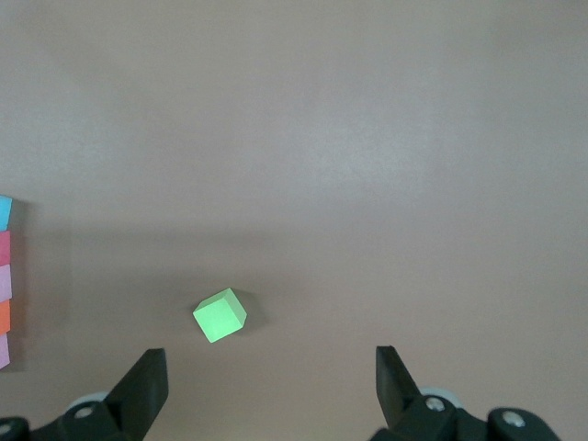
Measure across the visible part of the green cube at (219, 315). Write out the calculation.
Physical size ≈ 7.2 cm
Opposite edges: (200, 326), (240, 304)
Size in the image = √((240 − 200)² + (326 − 304)²) = 46 px
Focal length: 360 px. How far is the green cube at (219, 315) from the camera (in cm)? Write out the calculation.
Depth = focal length × physical size / size in the image = 360 × 7.2 / 46 = 56.3 cm
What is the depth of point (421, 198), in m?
0.616
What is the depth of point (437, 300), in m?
0.635
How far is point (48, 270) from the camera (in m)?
0.629
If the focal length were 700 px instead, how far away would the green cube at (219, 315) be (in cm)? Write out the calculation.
Depth = focal length × physical size / size in the image = 700 × 7.2 / 46 = 109.6 cm
